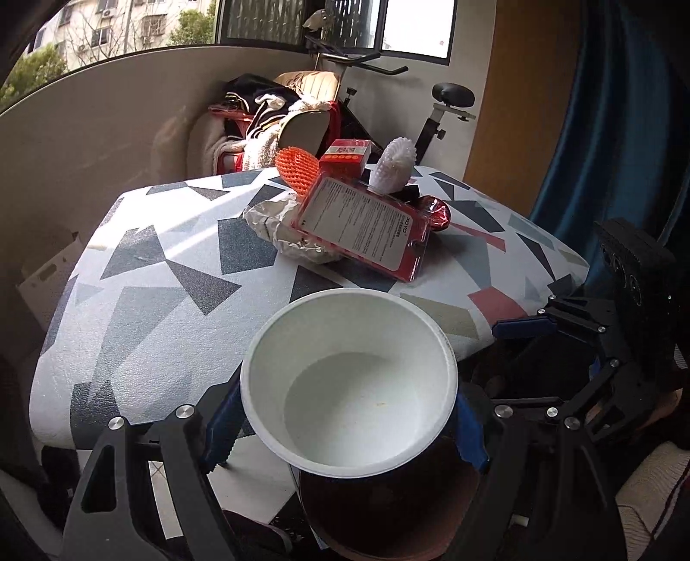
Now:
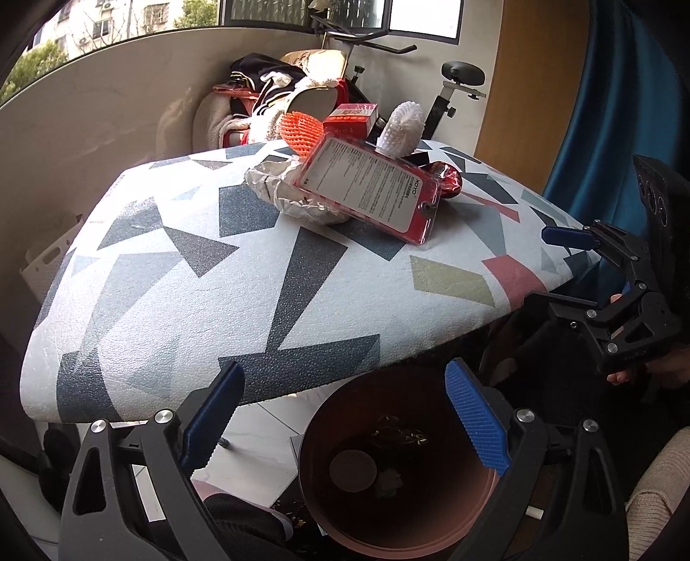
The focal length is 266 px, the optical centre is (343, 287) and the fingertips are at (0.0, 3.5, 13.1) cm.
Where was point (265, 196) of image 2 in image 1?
[264, 236]
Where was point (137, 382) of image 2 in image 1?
[154, 414]
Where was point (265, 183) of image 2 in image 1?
[265, 224]
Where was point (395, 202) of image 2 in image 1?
[386, 241]
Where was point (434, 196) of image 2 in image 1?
[424, 233]
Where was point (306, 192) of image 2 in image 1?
[303, 234]
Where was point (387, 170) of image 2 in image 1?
[379, 210]
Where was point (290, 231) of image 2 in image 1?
[288, 270]
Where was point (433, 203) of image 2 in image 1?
[422, 240]
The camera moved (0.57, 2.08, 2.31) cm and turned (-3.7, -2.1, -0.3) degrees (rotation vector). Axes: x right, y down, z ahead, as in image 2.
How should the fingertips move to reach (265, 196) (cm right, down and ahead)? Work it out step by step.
In image 1: (264, 236)
Lens distortion: too large to triangulate
Depth: about 27.2 cm
Right of the camera: about -8.6 cm
Down from the camera: about -9.9 cm
Offset = (right, down, depth) - fingertips = (-8.6, -9.9, 27.2) - (0.0, 3.5, 13.1) = (-8.6, -13.4, 14.1) cm
Would closing now pinch that exact spot? no
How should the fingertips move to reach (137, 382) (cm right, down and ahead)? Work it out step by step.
In image 1: (154, 414)
Lens distortion: large, but it mostly cancels out here
With the camera's turn undone = (154, 414) rotated by (3.7, 2.1, 0.3) degrees = (173, 390)
Parallax in x = 173 - 137 = 36 px
Pixels from centre = 173 - 343 = -170 px
Depth = (focal length * move right - pixels from centre * move ahead) / parallax = (266 * 0.57 - (-170) * 2.31) / 36 = (151.62 - (-392.7)) / 36 = 544.32 / 36 = 15.1 cm
Right of the camera: about -16.0 cm
Down from the camera: about 7.4 cm
Offset = (right, down, depth) - fingertips = (-16.0, 7.4, 15.1) - (0.0, 3.5, 13.1) = (-16.0, 3.9, 2.0) cm
Would closing now pinch that exact spot? no
